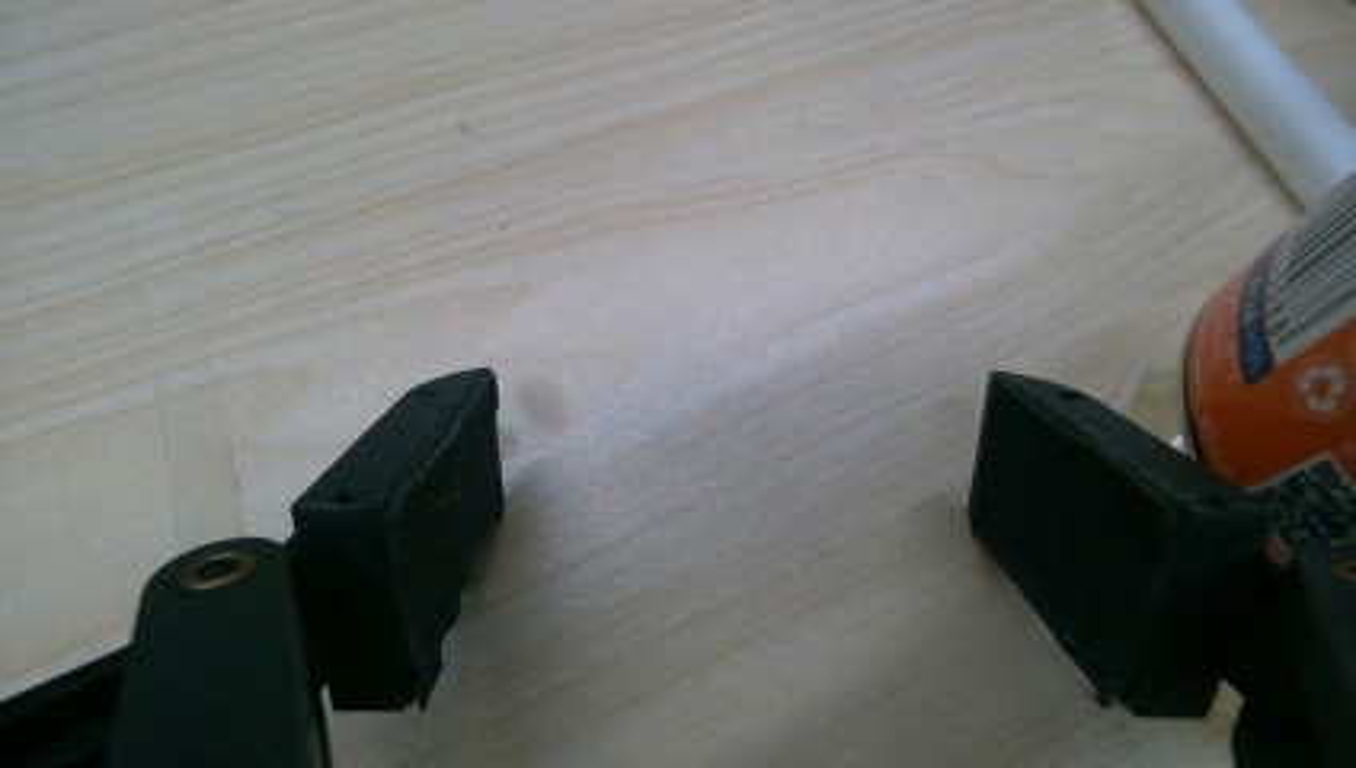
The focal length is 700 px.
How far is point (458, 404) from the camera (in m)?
0.08
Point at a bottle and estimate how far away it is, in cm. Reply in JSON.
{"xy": [1239, 392], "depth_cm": 7.1}
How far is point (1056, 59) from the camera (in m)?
0.15
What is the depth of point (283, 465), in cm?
10.8
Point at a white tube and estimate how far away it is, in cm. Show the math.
Pixel: (1303, 136)
Edge pixels: (1226, 104), (1288, 54)
Size in the image = sqrt((1288 - 1226)^2 + (104 - 54)^2) = 80 px
Real size: about 1.6 cm
Distance from the camera = focal length * real size / size in the image = 700 * 1.6 / 80 = 14.0 cm
